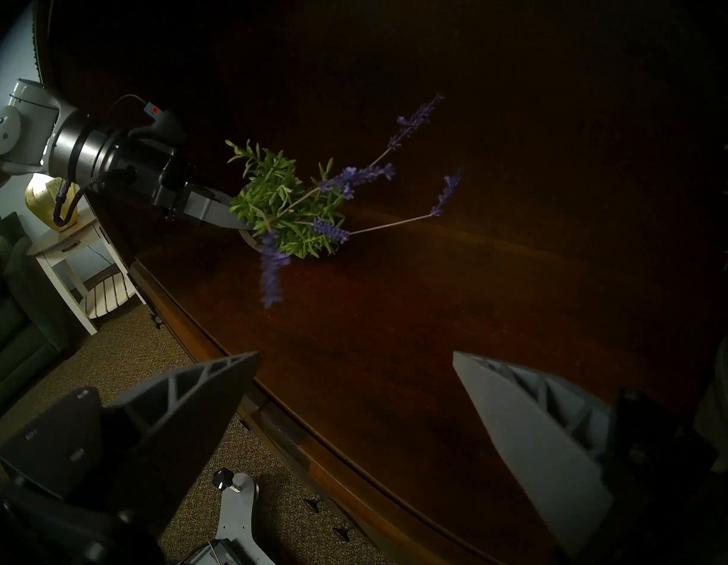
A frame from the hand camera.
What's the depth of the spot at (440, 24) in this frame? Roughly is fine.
Around 0.24 meters
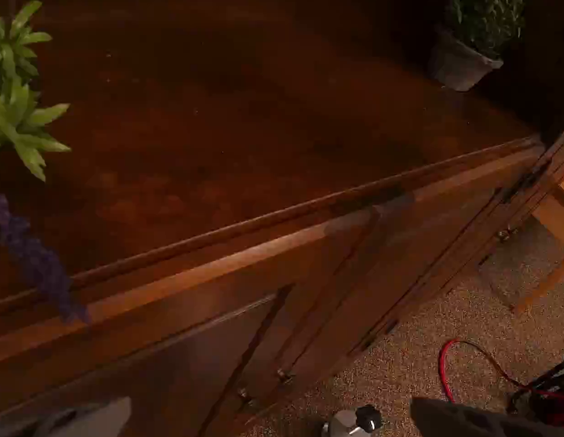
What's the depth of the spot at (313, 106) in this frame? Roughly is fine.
Around 0.42 meters
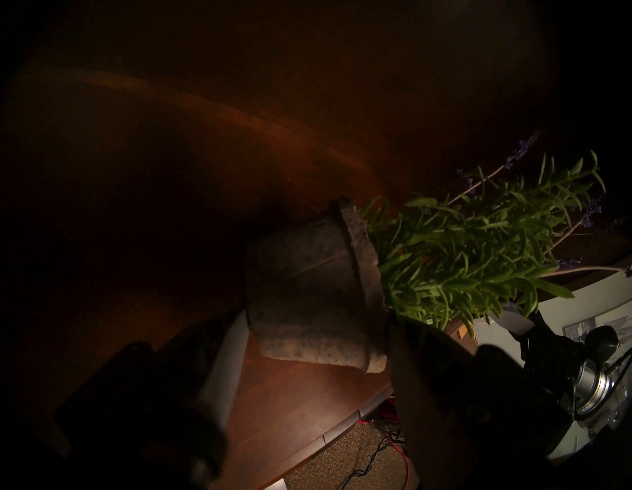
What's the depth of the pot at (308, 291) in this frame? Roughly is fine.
Around 0.10 meters
